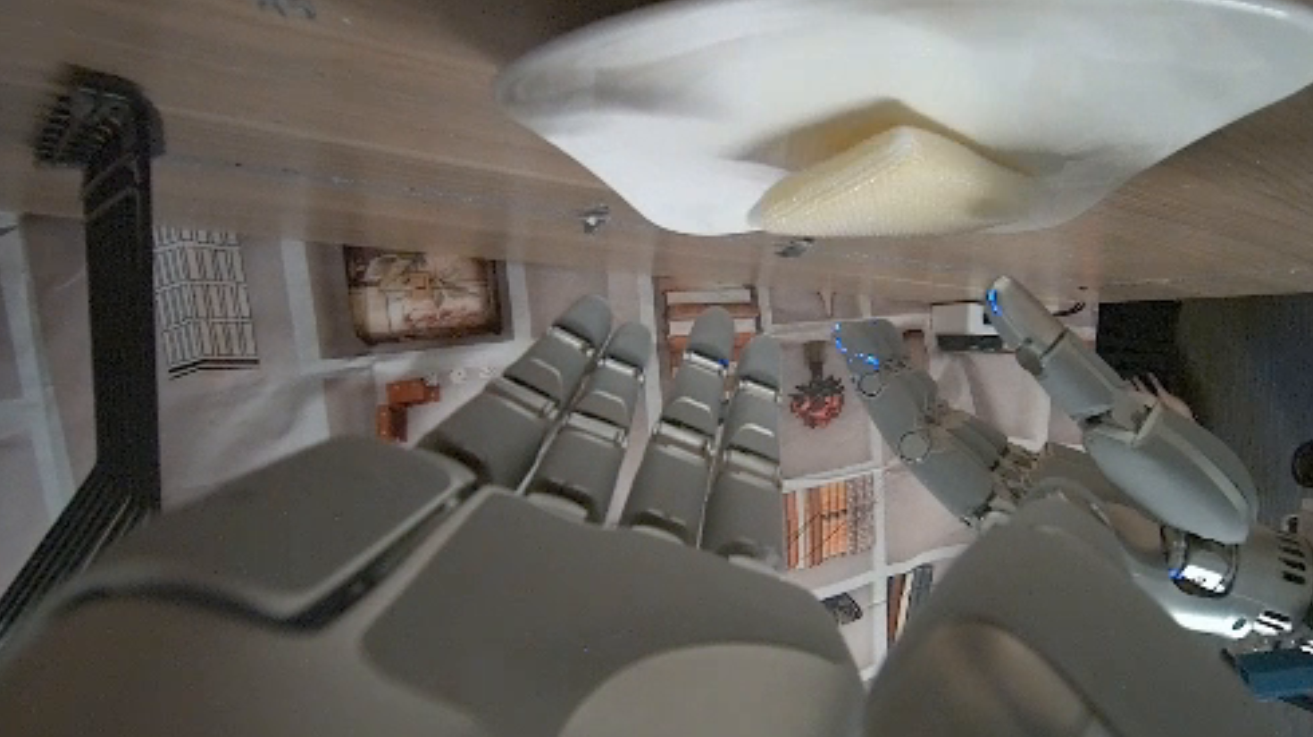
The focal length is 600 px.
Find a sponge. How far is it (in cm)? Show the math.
Position in the image: (893, 178)
Edges: (774, 184), (1026, 177)
Apparent size = sqrt((1026 - 774)^2 + (184 - 177)^2) = 252 px
Real size: about 9.4 cm
Distance = focal length * real size / apparent size = 600 * 9.4 / 252 = 22.4 cm
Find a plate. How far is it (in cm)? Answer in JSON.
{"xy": [933, 33], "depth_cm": 13.7}
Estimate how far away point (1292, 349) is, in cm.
167.7
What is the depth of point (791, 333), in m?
0.824
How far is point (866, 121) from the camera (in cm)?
19.1
